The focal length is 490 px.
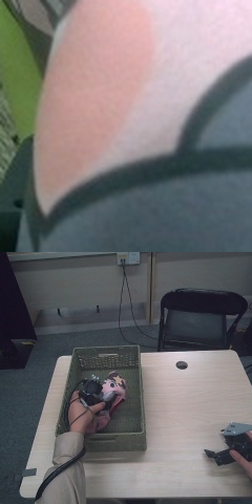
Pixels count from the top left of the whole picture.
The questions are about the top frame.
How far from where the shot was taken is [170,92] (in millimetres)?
53

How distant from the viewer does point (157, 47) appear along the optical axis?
0.054 meters

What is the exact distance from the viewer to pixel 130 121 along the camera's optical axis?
2.11 inches

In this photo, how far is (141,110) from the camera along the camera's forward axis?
0.175ft

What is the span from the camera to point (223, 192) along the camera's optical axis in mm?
50

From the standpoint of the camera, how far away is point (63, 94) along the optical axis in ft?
0.192

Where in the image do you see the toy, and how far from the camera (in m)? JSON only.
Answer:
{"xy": [239, 90], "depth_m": 0.052}

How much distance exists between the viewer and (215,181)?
0.164 ft

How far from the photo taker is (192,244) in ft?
0.163

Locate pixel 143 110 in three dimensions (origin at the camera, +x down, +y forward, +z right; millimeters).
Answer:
(-2, 53, 2)

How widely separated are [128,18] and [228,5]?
1.1 cm

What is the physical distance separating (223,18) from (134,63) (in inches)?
0.43

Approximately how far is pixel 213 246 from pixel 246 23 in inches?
0.95

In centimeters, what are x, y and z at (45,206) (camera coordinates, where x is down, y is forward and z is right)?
(1.0, 5.7, -1.0)
